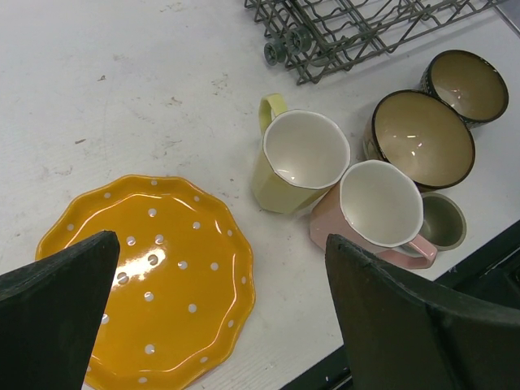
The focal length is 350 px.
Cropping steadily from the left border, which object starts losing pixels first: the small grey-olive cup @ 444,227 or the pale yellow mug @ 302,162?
The pale yellow mug.
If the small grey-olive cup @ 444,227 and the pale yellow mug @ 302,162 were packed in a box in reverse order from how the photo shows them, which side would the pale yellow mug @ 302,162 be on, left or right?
Right.
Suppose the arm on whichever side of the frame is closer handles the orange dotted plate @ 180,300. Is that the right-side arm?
No.
